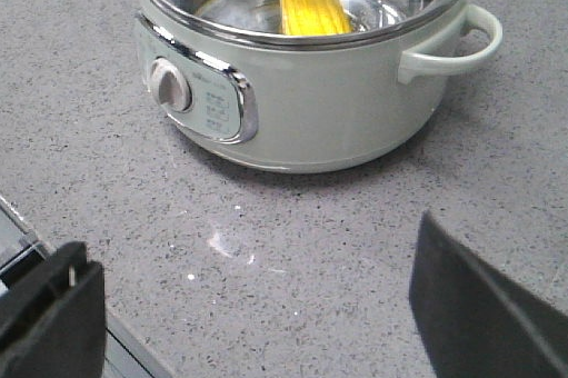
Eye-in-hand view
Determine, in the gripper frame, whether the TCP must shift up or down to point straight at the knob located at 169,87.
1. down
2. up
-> 1.
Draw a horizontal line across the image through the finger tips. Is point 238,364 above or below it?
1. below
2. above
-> 1.
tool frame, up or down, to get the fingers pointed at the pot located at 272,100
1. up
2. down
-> 2.
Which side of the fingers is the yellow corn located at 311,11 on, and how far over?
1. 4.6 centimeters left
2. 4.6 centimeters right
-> 2.
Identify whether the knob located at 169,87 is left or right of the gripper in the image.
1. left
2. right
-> 1.
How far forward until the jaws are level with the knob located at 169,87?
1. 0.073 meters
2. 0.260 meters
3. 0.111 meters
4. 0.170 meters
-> 2.
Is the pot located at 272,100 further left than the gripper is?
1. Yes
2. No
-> 2.
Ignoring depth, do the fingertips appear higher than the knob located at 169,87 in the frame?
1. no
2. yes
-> 1.
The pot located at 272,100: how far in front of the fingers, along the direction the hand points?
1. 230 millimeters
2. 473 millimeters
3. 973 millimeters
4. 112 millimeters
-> 1.
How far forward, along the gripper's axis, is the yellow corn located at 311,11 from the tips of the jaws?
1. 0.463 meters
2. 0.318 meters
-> 2.
